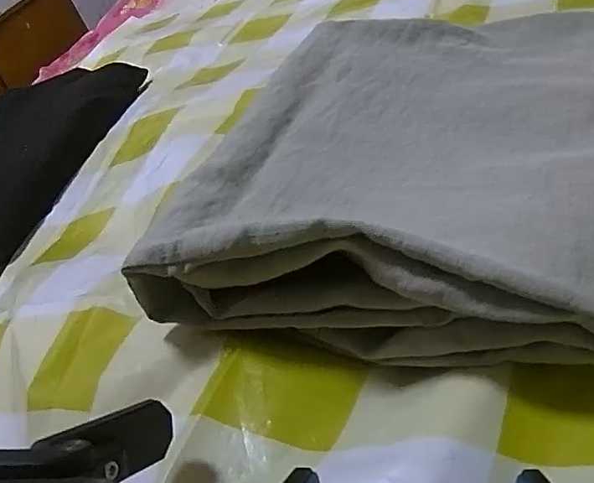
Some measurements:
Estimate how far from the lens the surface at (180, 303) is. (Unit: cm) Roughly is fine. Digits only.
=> 24
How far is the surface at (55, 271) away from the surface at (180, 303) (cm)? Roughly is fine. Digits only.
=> 16
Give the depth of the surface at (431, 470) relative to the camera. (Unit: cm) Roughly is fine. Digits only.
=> 16
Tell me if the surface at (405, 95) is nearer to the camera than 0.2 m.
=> No
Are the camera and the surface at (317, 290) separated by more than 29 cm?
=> No
